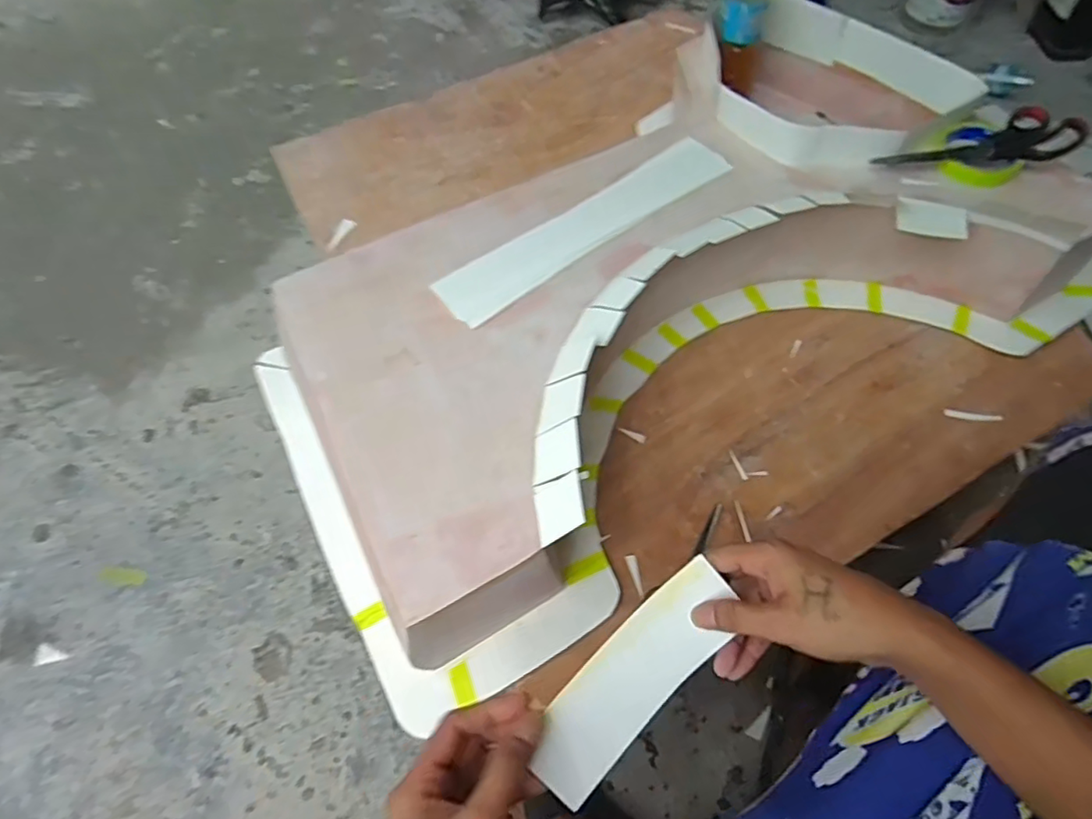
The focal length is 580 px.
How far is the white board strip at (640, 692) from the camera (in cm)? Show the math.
Endpoints: (723, 578), (541, 782)
Actual size ≈ 18.2 cm
Size in pixels = √((723 − 541)² + (782 − 578)²) = 273 px
Depth = focal length × actual size / size in pixels = 580 × 18.2 / 273 = 38.7 cm
